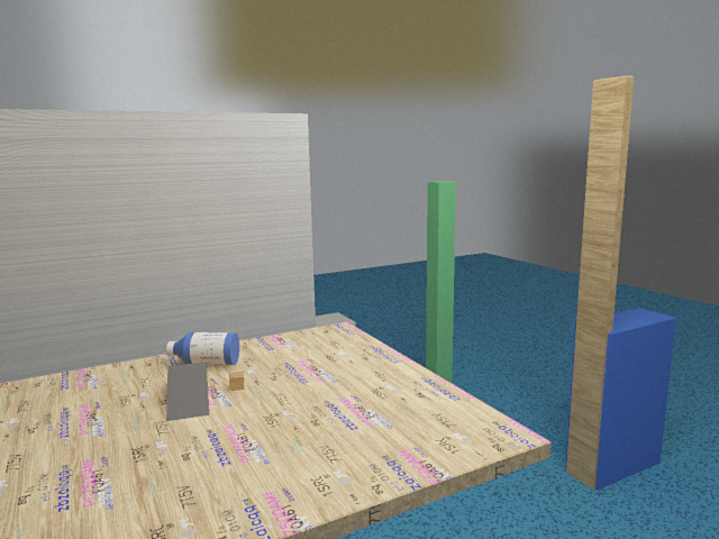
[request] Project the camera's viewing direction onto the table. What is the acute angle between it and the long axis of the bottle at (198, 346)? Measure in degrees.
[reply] 86
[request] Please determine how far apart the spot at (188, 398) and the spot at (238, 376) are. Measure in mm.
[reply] 102
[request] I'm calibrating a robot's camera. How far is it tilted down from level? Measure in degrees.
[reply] 12
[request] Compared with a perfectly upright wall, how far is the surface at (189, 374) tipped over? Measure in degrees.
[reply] 73
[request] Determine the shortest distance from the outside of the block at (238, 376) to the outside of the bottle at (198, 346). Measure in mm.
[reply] 77
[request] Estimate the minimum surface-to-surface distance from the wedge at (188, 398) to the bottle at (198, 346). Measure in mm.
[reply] 61
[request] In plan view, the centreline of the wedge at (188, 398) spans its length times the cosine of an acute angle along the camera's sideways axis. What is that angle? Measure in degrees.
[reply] 73
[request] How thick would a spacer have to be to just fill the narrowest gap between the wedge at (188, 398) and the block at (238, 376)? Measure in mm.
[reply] 40
